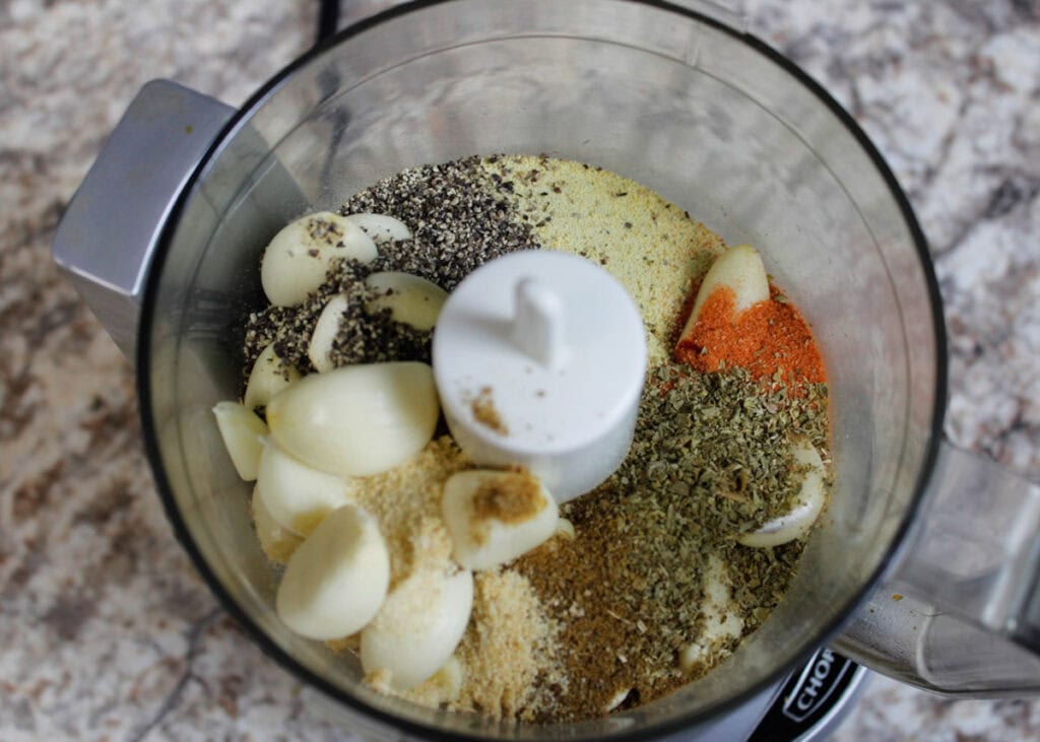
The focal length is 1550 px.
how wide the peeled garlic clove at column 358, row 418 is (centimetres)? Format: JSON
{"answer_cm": 1.8}
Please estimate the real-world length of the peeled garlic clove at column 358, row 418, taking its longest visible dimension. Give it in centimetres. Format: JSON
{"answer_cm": 2.7}
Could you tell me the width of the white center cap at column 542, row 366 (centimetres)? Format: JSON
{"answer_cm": 3.9}
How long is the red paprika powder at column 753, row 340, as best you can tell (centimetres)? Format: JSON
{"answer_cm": 2.6}
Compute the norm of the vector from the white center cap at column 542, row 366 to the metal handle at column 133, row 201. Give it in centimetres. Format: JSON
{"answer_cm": 7.7}
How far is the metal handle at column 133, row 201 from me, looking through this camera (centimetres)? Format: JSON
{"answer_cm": 26.3}
